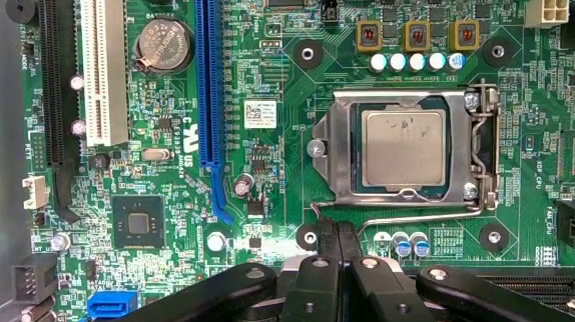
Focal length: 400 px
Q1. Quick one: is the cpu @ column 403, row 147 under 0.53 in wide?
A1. no

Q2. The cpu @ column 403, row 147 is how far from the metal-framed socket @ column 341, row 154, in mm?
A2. 24 mm

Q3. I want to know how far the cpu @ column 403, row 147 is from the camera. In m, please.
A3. 0.154 m

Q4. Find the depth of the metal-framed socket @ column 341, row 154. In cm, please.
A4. 15.8 cm

